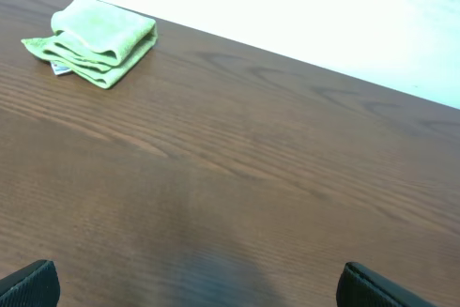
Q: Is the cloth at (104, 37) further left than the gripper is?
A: yes
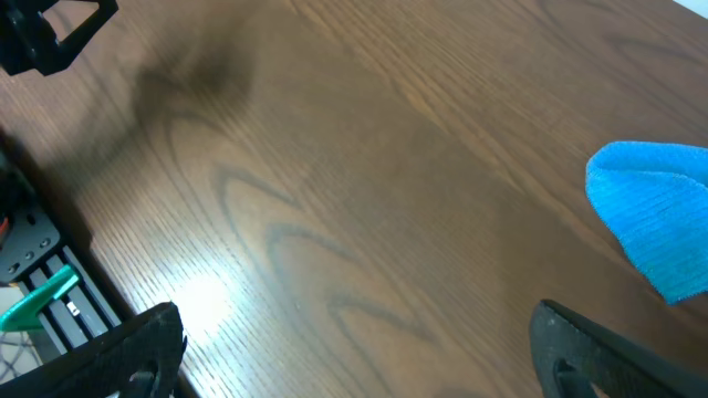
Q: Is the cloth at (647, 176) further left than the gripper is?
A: no
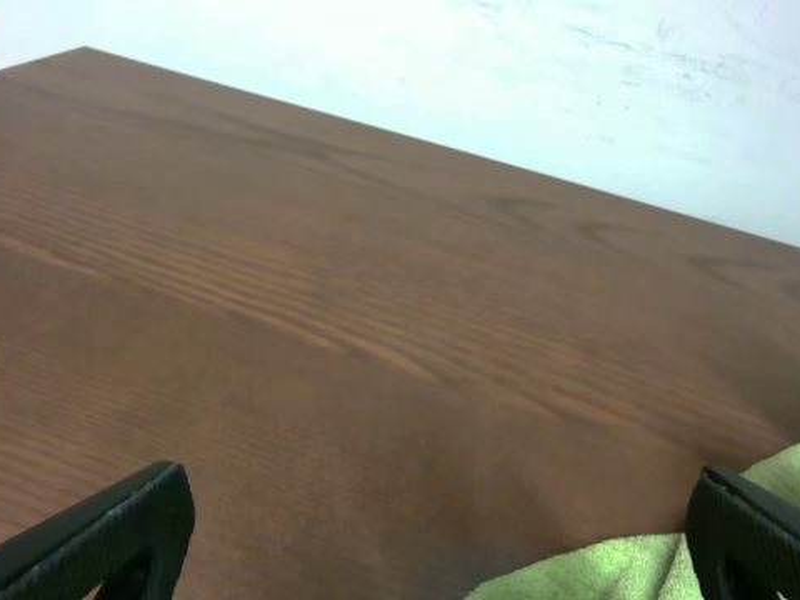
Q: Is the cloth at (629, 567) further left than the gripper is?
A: no
